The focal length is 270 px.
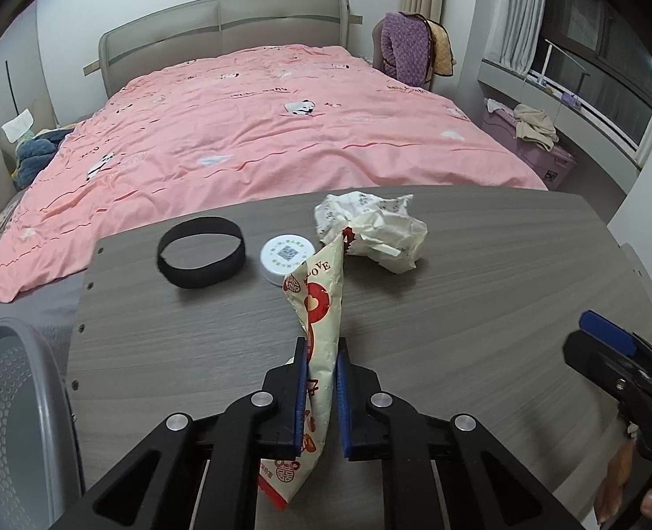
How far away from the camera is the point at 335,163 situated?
43.4cm

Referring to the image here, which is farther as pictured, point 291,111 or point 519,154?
point 519,154

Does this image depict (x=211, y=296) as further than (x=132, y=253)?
No

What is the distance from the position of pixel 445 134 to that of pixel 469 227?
50.9cm

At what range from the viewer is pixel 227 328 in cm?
16.0

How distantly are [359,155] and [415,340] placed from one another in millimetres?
390

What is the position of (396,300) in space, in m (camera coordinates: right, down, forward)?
(0.048, 0.024, 0.181)

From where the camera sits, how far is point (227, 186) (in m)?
0.41

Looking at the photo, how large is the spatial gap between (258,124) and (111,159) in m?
0.41

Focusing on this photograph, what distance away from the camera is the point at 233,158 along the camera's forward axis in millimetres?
470

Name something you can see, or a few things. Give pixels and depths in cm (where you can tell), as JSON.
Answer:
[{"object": "small round white lid", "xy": [287, 259], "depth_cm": 18.2}, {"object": "grey wooden table", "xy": [472, 294], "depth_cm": 18.8}, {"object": "pink bed", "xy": [252, 118], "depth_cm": 59.2}, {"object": "crumpled white paper ball", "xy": [375, 230], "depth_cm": 16.4}, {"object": "black band", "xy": [201, 252]}, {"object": "grey mesh bin", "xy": [6, 417]}]

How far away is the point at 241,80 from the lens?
913 mm

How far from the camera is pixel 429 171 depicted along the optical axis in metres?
0.46

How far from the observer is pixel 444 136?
1.953ft

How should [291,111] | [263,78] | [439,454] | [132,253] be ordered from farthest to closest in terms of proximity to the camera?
1. [263,78]
2. [291,111]
3. [132,253]
4. [439,454]

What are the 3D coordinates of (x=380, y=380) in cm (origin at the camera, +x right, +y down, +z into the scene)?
(3.2, 6.7, 14.5)

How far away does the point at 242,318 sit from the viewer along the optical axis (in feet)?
0.54

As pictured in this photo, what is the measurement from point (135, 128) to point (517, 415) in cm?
104.9
